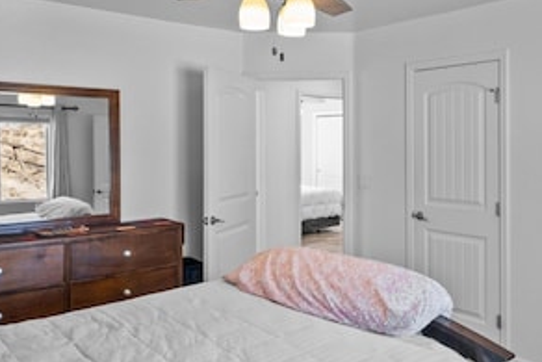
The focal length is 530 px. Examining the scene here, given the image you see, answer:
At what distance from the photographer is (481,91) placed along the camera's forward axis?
3.31 meters

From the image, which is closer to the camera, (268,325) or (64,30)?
(268,325)

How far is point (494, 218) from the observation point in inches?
129

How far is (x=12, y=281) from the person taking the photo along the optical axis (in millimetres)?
3299

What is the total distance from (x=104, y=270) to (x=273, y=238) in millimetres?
2055

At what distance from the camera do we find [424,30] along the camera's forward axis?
3649 mm

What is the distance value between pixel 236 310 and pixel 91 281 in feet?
5.43

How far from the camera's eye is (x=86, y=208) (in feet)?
12.9

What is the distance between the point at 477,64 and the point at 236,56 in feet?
6.63

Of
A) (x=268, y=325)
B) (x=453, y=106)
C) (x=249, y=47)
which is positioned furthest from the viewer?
(x=249, y=47)

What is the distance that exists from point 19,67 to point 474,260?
3.20m

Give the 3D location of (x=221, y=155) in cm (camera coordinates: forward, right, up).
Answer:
(402, -32, 20)

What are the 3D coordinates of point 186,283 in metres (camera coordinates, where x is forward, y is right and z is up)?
(3.99, -0.56, -0.71)

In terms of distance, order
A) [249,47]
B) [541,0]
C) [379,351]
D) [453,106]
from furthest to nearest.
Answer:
[249,47] > [453,106] > [541,0] > [379,351]

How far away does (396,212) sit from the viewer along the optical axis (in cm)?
399

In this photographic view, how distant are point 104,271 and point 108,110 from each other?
1129mm

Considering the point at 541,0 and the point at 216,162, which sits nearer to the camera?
the point at 541,0

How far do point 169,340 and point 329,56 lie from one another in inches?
114

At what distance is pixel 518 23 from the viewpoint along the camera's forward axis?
3051 mm

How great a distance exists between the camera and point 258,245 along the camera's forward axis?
4575 mm

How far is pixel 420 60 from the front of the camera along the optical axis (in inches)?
145

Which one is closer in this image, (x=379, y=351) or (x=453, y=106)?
(x=379, y=351)

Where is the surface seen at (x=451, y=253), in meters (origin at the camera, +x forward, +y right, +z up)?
(3.59, 1.28, -0.51)
